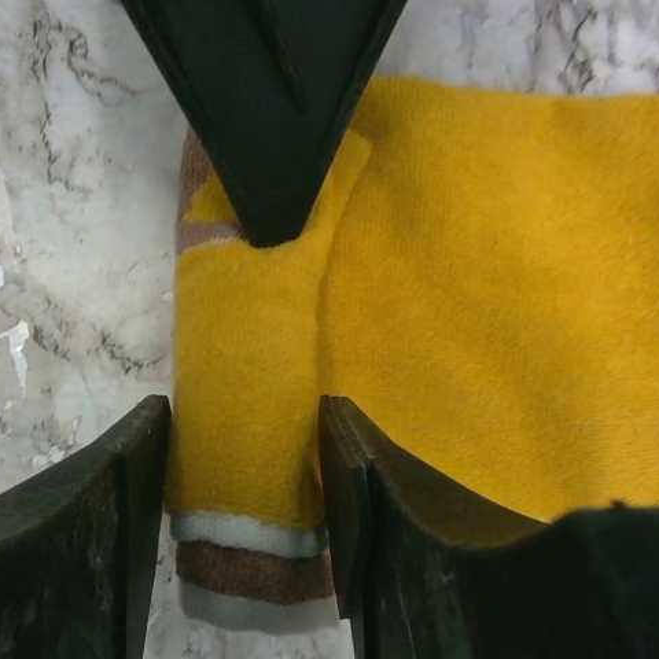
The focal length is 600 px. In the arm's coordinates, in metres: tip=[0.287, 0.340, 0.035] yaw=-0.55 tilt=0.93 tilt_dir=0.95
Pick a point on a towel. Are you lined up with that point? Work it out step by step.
Towel: at (541, 284)
Going straight down, the gripper lands at: (246, 406)
Gap right in the image ≈ 0.080 m
Gap up in the image ≈ 0.032 m
Image right, in the arm's axes = (cos(yaw), sin(yaw)) = (cos(-0.55), sin(-0.55)) = (0.853, -0.523)
Image up, in the arm's axes = (-sin(yaw), cos(yaw)) = (0.523, 0.853)
Move = gap right × image right + gap up × image up = 0.080 × (0.853, -0.523) + 0.032 × (0.523, 0.853) = (0.085, -0.015) m
New position = tip + move = (0.287, 0.340) + (0.085, -0.015) = (0.372, 0.325) m
Distance to move = √(0.085² + (-0.015)²) = 0.086 m
Lined up (within 0.02 m)? 0.086 ≥ 0.02, so no
